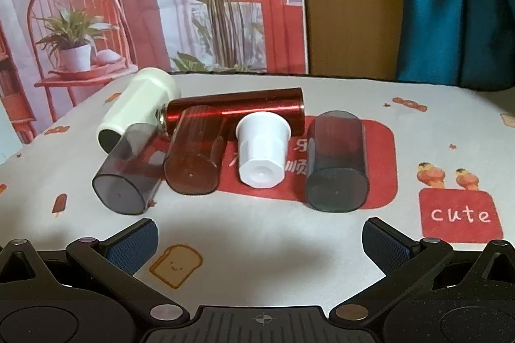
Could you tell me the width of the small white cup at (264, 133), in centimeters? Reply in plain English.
To fit around the small white cup at (264, 133), the fingers should spread 5.3 cm.
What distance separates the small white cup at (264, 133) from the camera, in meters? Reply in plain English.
Seen from the camera, the small white cup at (264, 133) lies at a depth of 0.340 m.
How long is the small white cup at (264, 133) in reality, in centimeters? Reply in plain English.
Judging from the image, the small white cup at (264, 133) is about 8.6 cm long.
